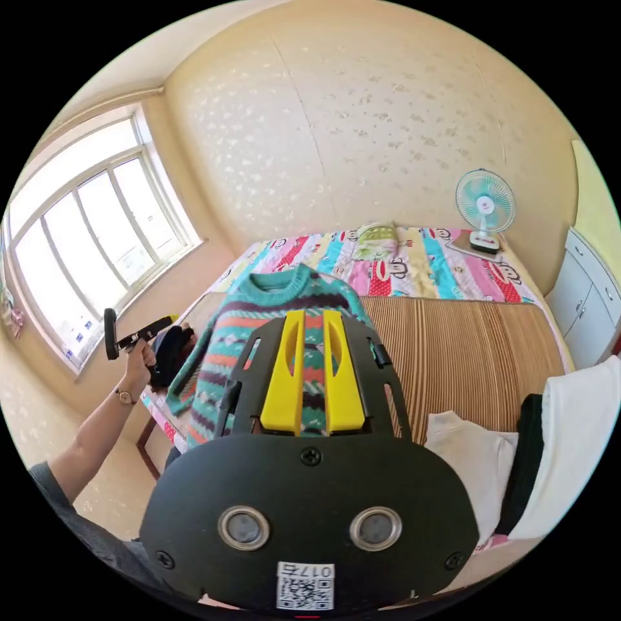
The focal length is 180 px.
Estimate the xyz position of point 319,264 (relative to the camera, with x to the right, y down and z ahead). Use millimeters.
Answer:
(58, -357, 1189)

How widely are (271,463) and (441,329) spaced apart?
749mm

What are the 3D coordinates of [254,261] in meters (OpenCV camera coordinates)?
(-0.510, -0.518, 1.560)

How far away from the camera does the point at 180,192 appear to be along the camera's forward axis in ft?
4.771

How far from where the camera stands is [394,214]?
4.029ft

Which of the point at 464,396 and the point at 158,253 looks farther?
the point at 158,253

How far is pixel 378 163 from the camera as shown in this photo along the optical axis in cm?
98.2

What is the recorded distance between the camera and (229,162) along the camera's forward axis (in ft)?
4.255

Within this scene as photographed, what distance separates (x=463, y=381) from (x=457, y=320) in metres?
0.266

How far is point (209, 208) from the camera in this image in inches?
71.30

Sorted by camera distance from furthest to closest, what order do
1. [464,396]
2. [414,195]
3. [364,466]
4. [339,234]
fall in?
[339,234] > [414,195] > [464,396] > [364,466]

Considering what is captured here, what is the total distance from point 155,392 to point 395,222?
2032mm

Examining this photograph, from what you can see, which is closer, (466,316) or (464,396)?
(464,396)

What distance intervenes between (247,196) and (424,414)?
2.142m

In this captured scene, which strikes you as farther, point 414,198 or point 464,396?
point 414,198

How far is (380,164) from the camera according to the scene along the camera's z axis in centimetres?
98.3

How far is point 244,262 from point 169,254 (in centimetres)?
101.6

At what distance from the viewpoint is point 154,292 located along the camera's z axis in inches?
54.19

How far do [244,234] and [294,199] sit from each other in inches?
32.11

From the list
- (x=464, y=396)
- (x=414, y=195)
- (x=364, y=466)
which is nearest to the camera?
(x=364, y=466)

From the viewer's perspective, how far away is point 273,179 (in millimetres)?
1348

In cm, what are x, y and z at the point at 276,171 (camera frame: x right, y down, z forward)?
(-30.0, -128.9, 128.5)

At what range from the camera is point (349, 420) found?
0.061m
